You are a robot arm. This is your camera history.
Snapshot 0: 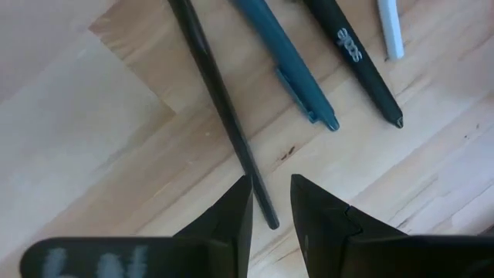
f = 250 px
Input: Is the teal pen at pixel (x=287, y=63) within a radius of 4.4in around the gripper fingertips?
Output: Yes.
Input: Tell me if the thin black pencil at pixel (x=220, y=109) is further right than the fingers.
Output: No.
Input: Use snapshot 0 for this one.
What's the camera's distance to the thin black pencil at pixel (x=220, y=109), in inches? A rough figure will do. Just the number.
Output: 4
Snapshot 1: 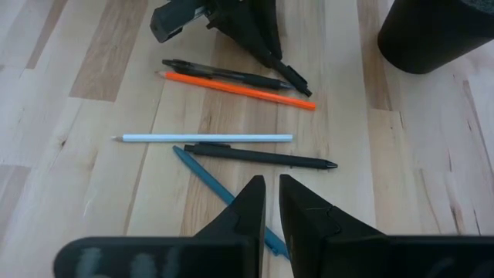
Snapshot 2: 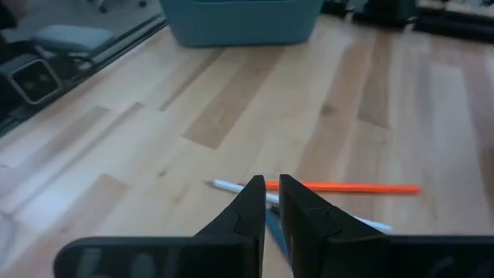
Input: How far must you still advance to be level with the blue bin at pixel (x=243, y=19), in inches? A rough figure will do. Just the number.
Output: 13
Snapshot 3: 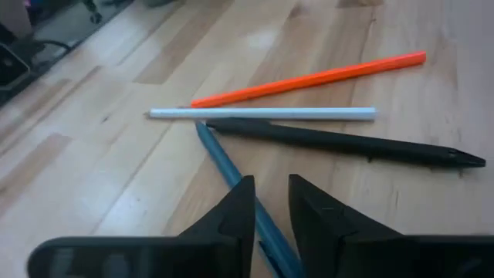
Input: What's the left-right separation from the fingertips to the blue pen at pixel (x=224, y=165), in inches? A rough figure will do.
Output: left: 1
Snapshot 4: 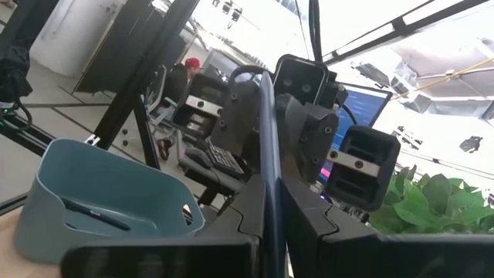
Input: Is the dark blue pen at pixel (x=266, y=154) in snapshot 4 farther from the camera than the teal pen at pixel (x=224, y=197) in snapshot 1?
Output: No.
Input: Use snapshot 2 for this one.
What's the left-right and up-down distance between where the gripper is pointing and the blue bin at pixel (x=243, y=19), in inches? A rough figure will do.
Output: left: 1; up: 4
